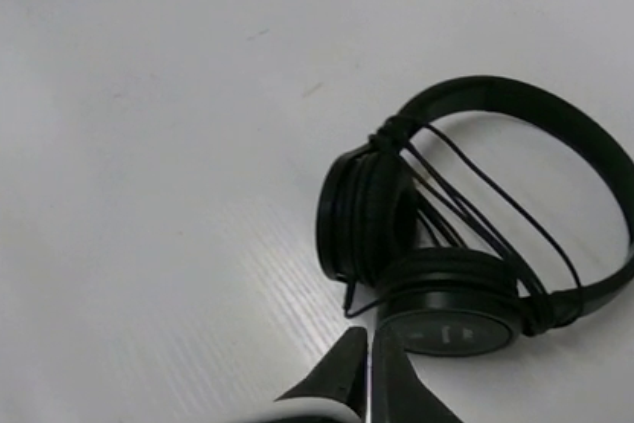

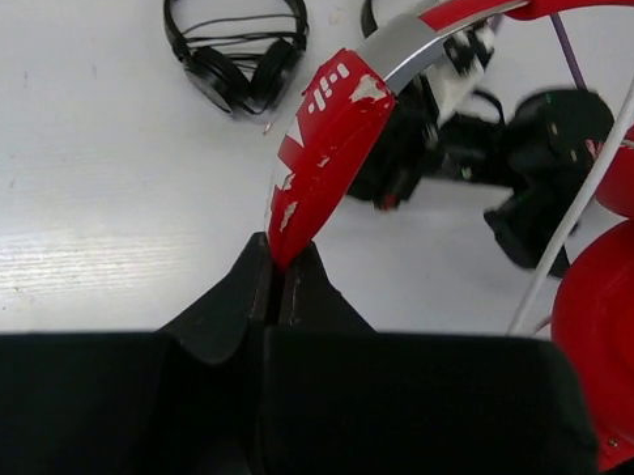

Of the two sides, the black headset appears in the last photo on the left.
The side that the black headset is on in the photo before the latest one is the right.
